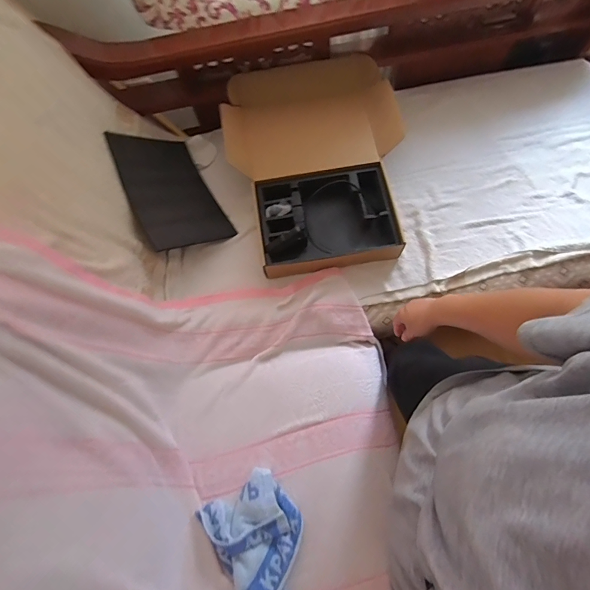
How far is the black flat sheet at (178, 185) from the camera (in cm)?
97.5
